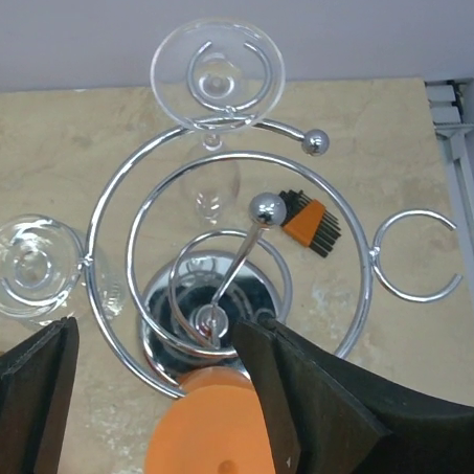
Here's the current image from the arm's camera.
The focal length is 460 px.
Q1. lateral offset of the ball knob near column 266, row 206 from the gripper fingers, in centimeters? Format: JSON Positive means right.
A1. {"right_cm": 3.7}

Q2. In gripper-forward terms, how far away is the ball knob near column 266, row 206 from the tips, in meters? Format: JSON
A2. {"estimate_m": 0.039}

